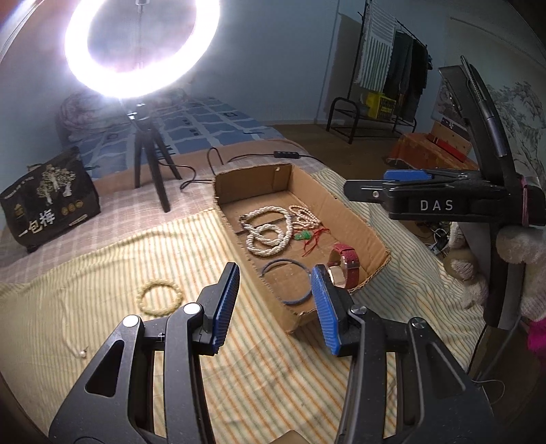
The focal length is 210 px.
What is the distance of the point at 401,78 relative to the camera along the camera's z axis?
1.511 metres

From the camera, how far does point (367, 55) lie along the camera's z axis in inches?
52.47

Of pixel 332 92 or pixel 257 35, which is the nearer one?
pixel 257 35

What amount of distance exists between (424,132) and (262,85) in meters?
2.550

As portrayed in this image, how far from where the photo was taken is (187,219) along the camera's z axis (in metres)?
0.340

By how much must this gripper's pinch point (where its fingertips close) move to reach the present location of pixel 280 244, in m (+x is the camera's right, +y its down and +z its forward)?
(0.010, 0.008, 0.182)

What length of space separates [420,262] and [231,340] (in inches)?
13.89

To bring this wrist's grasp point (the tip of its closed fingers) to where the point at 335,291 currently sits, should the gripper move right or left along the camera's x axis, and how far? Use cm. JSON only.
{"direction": "right", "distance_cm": 2.9}

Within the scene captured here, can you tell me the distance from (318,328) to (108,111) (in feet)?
3.866

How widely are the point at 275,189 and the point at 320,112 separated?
1.997 meters

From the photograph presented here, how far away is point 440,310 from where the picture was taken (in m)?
0.242

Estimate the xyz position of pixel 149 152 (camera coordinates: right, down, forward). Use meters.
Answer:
(-0.222, -0.114, 0.320)

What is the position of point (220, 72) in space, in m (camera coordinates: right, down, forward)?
(-0.406, -1.107, 1.319)

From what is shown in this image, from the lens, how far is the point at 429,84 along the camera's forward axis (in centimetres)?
196.0

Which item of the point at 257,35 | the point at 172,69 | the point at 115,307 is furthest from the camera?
the point at 257,35

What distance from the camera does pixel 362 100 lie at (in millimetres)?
1934

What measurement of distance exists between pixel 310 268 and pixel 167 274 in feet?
0.663

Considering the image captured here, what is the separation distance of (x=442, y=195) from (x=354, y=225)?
0.706 ft

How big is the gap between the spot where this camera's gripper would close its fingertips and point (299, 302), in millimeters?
140

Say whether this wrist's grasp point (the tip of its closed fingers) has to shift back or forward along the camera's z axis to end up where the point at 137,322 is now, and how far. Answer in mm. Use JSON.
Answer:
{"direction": "back", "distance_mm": 67}

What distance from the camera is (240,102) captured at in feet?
5.194

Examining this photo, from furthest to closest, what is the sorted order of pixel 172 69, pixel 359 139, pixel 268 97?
pixel 359 139 > pixel 268 97 > pixel 172 69

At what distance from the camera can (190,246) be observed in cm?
30.1

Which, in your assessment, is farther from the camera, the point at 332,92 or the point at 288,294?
the point at 332,92

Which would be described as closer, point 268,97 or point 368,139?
point 268,97

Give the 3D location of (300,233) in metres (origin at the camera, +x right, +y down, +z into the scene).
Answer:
(0.044, 0.029, 0.340)

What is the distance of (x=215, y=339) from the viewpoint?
67mm
